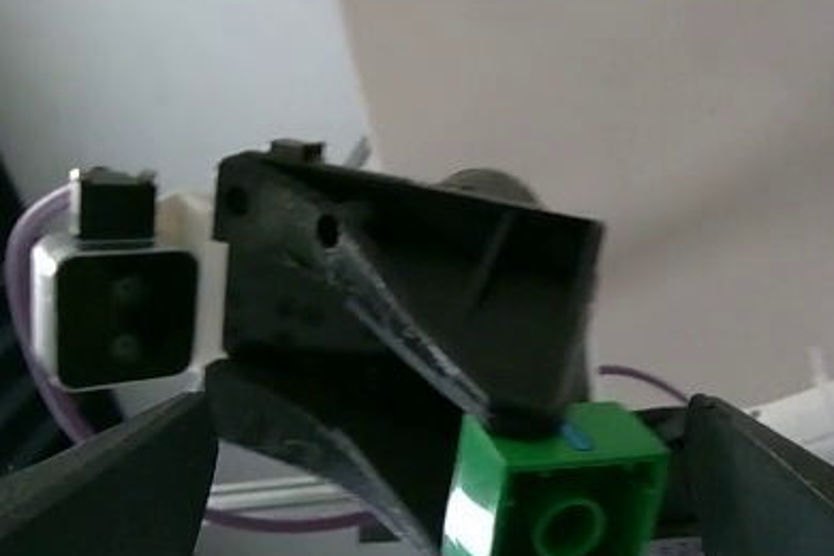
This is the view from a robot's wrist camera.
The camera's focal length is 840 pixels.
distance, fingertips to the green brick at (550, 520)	0.026 m
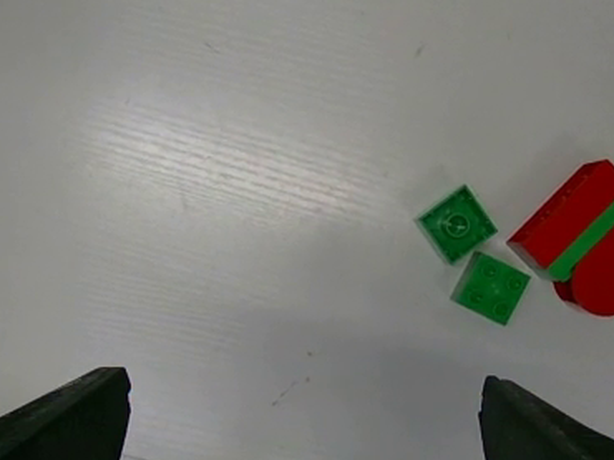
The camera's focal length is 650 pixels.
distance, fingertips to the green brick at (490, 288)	0.238 m
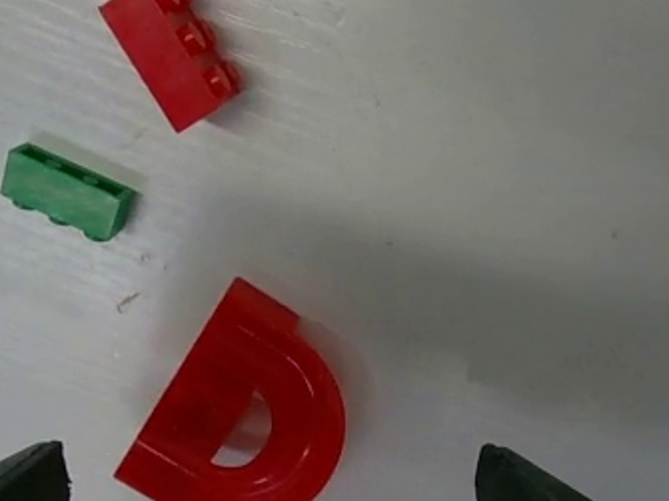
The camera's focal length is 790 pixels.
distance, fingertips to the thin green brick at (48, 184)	0.069 m
